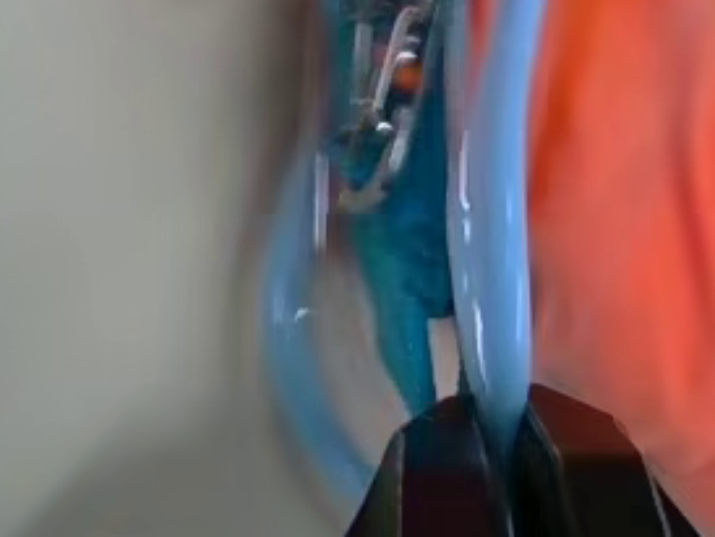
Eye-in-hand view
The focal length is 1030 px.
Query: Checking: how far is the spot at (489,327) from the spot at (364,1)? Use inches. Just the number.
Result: 1.6
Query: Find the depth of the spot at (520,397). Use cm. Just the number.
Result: 8.6
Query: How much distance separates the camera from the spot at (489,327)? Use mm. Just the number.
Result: 89
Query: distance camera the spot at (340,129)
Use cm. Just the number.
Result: 11.1
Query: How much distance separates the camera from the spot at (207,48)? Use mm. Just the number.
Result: 128
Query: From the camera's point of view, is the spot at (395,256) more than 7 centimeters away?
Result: Yes
